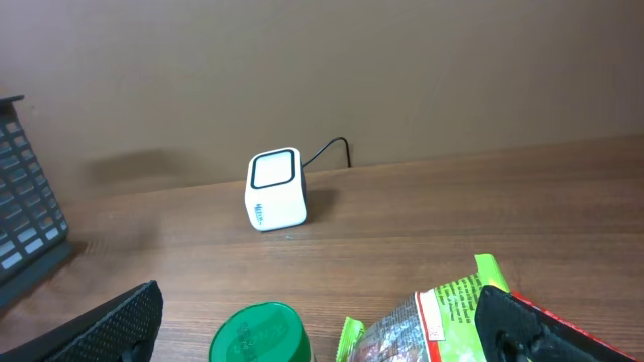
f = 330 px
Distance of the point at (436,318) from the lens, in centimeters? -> 23.1
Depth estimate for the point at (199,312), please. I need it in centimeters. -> 37.7
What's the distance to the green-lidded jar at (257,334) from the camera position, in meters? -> 0.224
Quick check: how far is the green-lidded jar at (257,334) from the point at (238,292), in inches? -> 7.0
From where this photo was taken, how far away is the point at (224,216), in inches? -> 22.8
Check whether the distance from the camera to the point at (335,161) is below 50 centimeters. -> no
